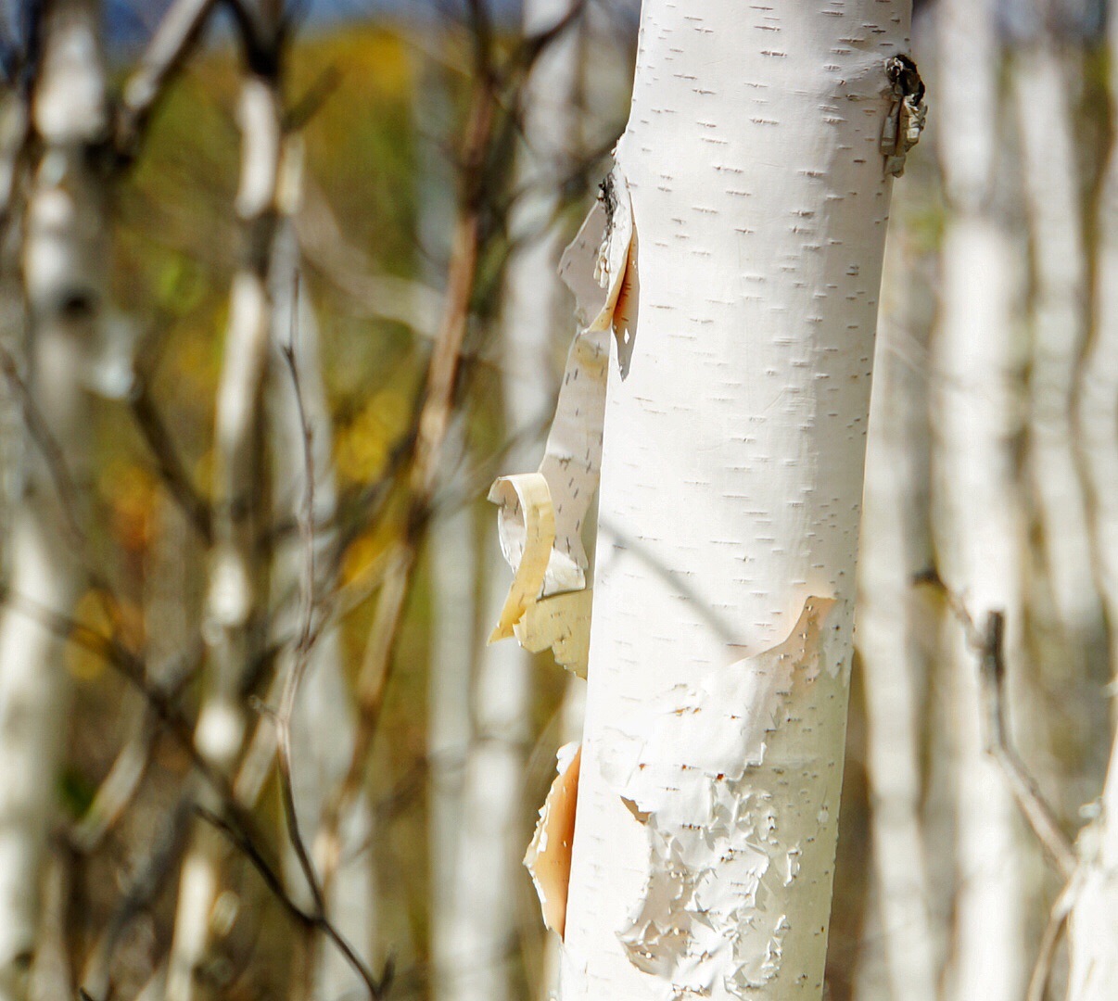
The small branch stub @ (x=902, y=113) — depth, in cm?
59.8 centimeters
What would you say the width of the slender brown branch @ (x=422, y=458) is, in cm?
1.6 centimeters
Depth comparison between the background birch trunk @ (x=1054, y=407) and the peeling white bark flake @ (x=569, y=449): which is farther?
the background birch trunk
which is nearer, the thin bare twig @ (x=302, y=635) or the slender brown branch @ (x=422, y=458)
the thin bare twig
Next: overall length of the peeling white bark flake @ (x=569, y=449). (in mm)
216 millimeters
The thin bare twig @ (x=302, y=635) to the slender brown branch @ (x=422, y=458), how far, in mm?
323 millimeters
